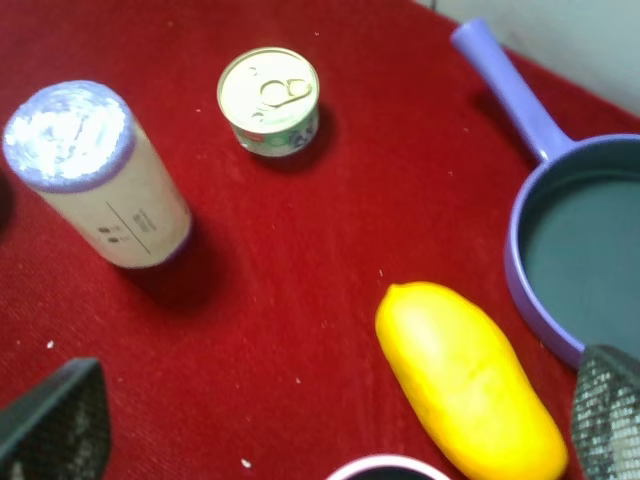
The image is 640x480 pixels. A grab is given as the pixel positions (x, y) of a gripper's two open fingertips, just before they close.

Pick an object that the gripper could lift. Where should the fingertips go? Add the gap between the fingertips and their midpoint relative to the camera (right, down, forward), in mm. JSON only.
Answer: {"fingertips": [[211, 128], [336, 100]], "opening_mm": 89, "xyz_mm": [-34, -88, 424]}

